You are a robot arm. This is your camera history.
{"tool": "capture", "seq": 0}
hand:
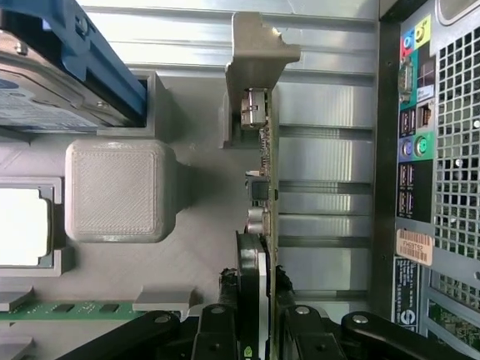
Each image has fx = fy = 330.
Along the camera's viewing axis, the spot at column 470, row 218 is 15.7 cm out.
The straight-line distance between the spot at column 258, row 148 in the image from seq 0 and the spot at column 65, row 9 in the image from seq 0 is 15.7 cm.
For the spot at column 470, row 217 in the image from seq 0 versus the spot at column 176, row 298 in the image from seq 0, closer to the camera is the spot at column 470, row 217 in the image from seq 0.
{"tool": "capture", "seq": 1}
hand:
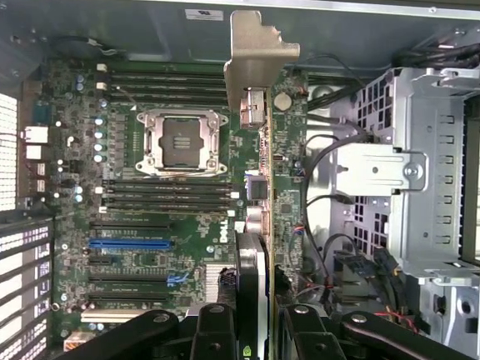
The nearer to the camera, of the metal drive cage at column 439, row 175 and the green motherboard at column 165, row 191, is the metal drive cage.
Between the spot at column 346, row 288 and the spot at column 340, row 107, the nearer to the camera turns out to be the spot at column 346, row 288.
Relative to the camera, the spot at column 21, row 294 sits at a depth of 31.1 cm.
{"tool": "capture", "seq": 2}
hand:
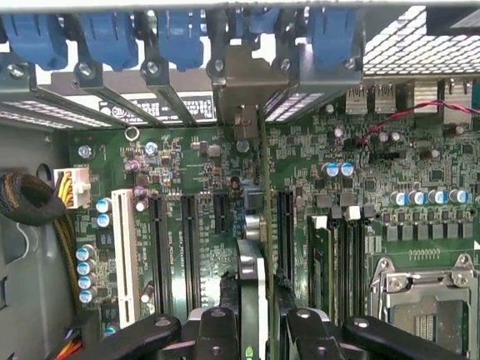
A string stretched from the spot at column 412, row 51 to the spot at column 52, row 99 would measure 14.5 cm.
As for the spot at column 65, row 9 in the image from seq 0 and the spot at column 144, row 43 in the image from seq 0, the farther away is the spot at column 144, row 43 in the image from seq 0.
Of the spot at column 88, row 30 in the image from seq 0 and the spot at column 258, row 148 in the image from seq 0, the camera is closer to the spot at column 88, row 30 in the image from seq 0.
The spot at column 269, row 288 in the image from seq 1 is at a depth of 13.0 cm.
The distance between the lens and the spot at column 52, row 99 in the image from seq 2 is 11.6 cm.
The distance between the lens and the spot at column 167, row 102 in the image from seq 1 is 37.4 cm.
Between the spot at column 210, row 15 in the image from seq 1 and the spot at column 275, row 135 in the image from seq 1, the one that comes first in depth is the spot at column 210, row 15 in the image from seq 1.
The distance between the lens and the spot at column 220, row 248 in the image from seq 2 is 21.3 cm.
